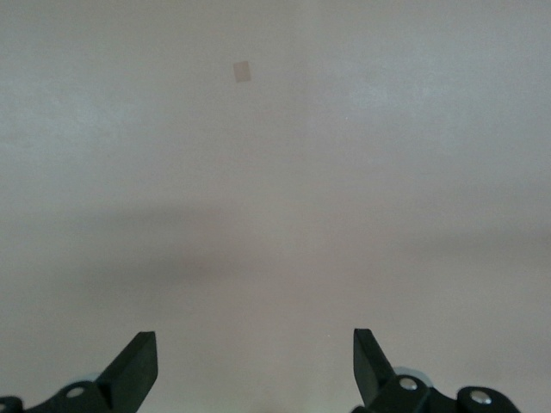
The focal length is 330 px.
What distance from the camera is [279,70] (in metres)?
0.51

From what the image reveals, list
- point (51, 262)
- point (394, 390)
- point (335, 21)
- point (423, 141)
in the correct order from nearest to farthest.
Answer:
point (394, 390)
point (335, 21)
point (423, 141)
point (51, 262)

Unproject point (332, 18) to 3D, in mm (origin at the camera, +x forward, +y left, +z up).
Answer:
(492, -81, 285)

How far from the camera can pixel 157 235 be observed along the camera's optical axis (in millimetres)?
560

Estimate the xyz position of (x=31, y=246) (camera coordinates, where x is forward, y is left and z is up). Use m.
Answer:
(0.562, 0.419, -0.062)

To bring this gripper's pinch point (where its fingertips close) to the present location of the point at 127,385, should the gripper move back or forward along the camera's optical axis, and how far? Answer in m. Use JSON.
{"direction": "back", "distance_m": 0.042}

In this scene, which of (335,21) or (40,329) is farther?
(40,329)

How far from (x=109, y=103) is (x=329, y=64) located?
0.34 meters

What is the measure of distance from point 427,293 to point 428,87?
0.35m

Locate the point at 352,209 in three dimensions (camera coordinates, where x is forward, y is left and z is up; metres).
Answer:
(0.553, -0.123, 0.001)

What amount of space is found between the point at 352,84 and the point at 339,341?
1.447 feet

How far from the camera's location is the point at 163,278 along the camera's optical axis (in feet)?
1.89

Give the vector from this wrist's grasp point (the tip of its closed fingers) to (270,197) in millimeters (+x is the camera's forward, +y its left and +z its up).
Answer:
(384, 2, 83)

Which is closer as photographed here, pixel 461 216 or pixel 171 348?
pixel 461 216

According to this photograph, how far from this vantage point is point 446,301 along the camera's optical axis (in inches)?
23.17

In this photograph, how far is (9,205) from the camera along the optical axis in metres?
0.55

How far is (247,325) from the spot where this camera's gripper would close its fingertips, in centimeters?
45.7

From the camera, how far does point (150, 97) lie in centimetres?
51.4

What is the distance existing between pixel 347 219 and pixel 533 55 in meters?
0.38

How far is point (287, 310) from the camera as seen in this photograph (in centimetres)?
59.0

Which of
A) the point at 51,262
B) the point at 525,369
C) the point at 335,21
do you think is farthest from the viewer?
the point at 525,369

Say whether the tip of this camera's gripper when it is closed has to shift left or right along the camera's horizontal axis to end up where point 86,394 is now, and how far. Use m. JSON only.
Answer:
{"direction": "left", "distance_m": 0.049}

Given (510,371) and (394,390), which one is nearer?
(394,390)

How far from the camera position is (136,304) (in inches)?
23.06

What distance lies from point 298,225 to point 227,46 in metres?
0.30

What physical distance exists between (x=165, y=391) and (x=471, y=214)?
63.5cm

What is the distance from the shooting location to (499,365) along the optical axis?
0.62 m
